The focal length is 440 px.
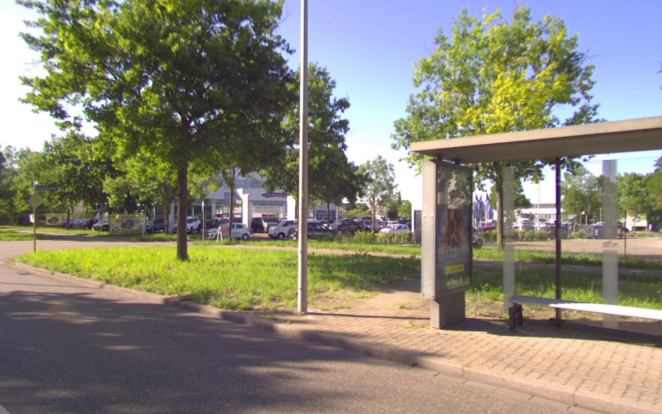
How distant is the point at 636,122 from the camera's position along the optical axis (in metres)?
4.52

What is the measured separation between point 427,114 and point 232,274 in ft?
30.6

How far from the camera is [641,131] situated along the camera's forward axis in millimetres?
4625

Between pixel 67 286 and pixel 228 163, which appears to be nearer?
pixel 67 286

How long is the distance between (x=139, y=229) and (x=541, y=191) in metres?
33.6

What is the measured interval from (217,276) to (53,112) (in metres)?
5.93

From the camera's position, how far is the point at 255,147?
12556mm

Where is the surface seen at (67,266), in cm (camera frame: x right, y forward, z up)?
(-778, 1261, -170)

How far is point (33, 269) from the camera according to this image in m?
13.3

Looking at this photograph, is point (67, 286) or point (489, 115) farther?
point (489, 115)

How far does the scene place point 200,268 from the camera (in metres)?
12.6

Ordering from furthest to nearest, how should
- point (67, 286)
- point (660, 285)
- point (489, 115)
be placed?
1. point (489, 115)
2. point (67, 286)
3. point (660, 285)

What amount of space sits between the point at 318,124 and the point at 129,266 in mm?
13214

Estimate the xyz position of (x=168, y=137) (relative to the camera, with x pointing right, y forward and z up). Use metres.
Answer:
(-4.62, 12.29, 1.91)

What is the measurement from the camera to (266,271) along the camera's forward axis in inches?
452

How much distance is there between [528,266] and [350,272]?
5559mm

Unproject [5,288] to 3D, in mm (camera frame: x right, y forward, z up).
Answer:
(-7526, 9803, -1829)

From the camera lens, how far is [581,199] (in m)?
51.8

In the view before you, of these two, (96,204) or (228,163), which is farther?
(96,204)

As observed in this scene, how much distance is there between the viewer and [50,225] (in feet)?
219

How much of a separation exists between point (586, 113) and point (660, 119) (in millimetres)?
13162

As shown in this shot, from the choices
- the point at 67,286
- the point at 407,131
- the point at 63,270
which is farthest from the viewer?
the point at 407,131

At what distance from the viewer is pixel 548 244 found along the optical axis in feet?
79.8
